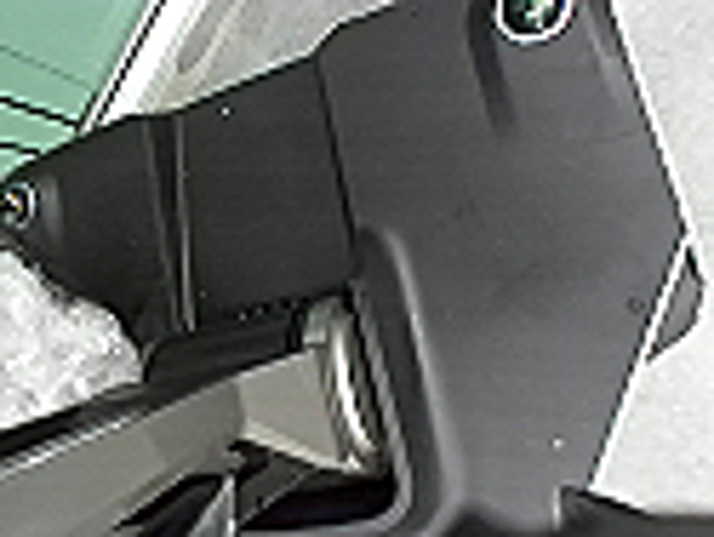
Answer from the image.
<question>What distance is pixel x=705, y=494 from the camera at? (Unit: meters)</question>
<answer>0.606 m</answer>
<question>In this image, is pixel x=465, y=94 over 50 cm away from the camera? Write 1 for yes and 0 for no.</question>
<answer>0</answer>
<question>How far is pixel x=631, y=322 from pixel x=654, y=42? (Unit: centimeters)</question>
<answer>45.1 cm</answer>
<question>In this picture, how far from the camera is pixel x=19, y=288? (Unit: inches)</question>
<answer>10.4 in</answer>
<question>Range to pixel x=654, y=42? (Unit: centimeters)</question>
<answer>64.0 cm</answer>
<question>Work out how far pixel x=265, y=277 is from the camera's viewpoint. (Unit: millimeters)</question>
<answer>485 mm</answer>
